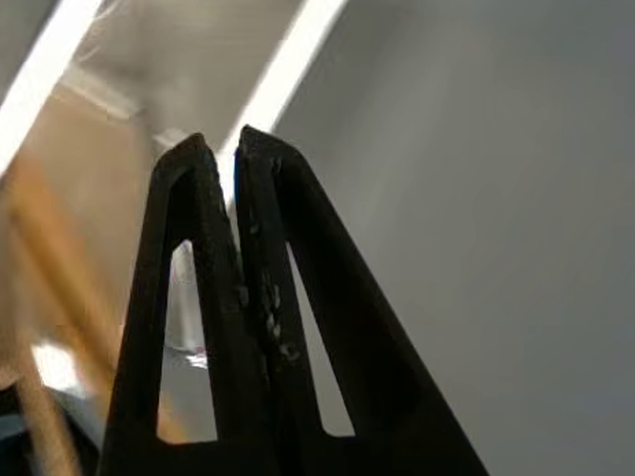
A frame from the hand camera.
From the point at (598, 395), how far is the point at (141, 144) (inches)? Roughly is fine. 6 in
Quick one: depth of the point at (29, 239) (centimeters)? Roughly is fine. 24 cm
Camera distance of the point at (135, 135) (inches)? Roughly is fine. 11 in
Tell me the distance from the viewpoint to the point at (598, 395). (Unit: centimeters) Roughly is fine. 22 cm
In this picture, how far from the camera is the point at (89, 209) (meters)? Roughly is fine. 0.27 m
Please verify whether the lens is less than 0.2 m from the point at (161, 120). no
